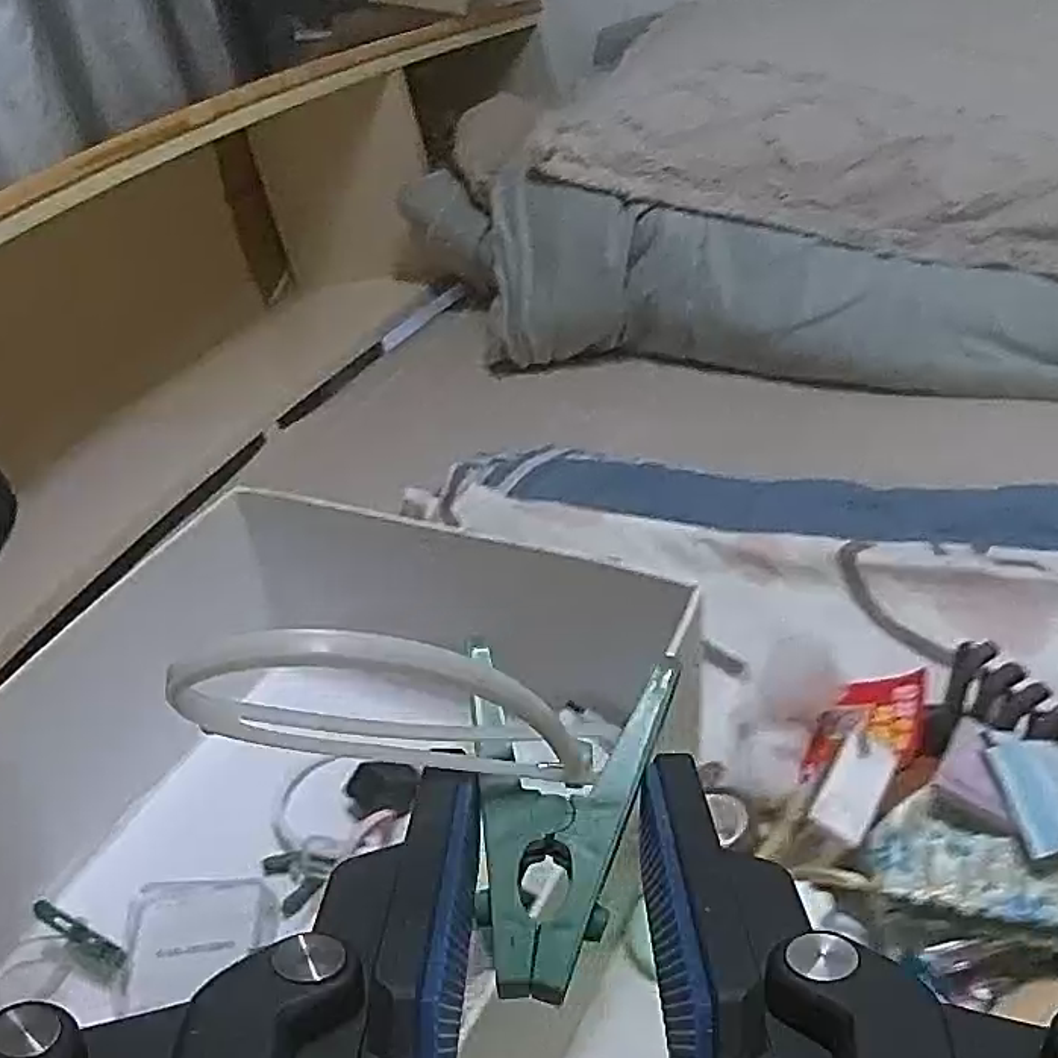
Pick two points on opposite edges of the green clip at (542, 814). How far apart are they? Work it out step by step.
Physical span ≈ 1.8 cm
Edges: (481, 797), (620, 836)
Span in pixels = sqrt((620 - 481)^2 + (836 - 797)^2) = 144 px
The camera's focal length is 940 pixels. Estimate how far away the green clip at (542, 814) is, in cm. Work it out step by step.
Depth = focal length * physical span / span in pixels = 940 * 1.8 / 144 = 11.8 cm
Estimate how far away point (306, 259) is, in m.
1.121
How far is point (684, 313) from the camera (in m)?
0.781
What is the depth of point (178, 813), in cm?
44.5
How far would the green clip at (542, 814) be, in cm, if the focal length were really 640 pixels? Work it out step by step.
Depth = focal length * physical span / span in pixels = 640 * 1.8 / 144 = 8.0 cm
